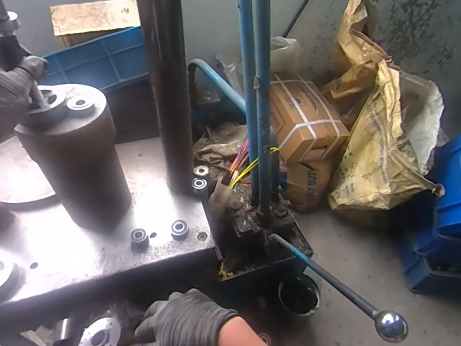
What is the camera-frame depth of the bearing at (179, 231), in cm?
61.9
